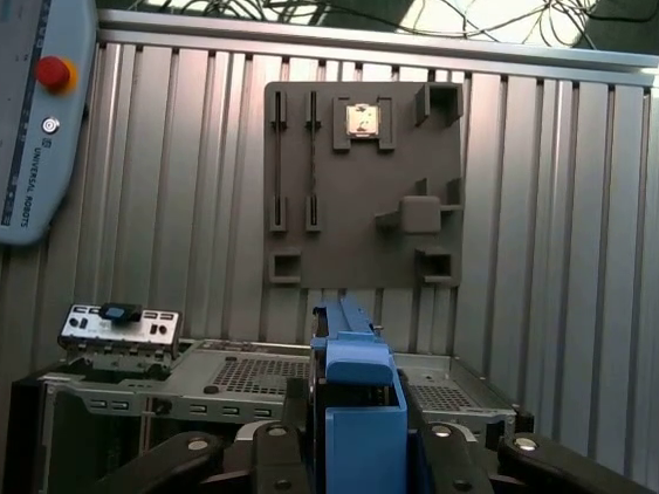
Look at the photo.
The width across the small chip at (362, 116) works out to 33 mm.
